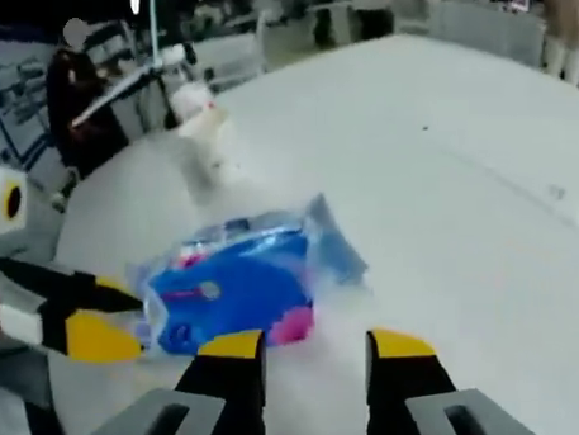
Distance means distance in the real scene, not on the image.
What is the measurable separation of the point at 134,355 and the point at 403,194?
258 mm

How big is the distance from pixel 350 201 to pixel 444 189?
9.7cm

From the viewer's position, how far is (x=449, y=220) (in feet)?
0.687

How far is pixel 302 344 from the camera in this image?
0.571 feet

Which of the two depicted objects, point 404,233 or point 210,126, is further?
point 210,126

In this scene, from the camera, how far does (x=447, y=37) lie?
2.224 feet

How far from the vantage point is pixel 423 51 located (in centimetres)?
58.3

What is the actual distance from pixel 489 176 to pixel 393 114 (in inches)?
6.99

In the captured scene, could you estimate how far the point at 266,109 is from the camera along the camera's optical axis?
0.468 m

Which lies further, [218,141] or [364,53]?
[364,53]

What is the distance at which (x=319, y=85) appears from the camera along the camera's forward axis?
501 millimetres

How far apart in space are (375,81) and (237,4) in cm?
450.7

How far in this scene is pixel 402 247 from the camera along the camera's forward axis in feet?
0.674

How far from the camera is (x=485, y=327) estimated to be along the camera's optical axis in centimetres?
13.9

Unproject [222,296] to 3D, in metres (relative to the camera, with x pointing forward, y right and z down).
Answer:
(0.186, -0.049, 0.057)

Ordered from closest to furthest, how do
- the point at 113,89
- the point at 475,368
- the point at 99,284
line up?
the point at 475,368, the point at 99,284, the point at 113,89

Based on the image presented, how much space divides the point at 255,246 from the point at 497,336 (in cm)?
18.6

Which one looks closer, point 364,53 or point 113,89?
point 113,89

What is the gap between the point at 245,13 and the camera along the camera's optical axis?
3.509m

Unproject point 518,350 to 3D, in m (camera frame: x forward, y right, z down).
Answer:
(0.116, 0.155, 0.095)

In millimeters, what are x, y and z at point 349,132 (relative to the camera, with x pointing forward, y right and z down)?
(344, 80, -115)

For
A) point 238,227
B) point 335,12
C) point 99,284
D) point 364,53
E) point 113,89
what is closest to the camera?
point 99,284

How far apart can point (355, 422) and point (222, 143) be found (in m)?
0.284
